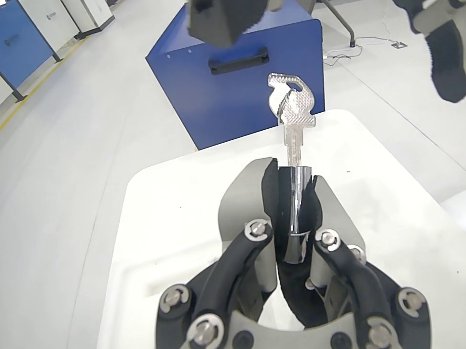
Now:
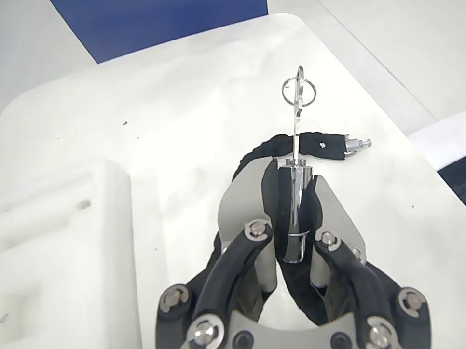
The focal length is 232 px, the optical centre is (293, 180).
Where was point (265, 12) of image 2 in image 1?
[324, 108]
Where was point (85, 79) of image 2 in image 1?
[195, 161]
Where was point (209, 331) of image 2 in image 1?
on the gripper
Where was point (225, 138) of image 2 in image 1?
hidden
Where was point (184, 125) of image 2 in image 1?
hidden
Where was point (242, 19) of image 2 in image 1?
hidden
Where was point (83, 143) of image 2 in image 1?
[201, 211]
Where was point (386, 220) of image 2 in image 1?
[436, 281]
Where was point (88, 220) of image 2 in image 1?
hidden
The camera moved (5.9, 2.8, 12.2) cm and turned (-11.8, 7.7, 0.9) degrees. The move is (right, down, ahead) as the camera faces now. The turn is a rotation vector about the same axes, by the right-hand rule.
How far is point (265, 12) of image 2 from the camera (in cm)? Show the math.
Same point in image 1: (324, 108)
Lens distortion: too large to triangulate
Depth ≈ 48.8 cm
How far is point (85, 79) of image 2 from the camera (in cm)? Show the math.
Same point in image 1: (195, 161)
Lens distortion: too large to triangulate
Depth ≈ 40.1 cm
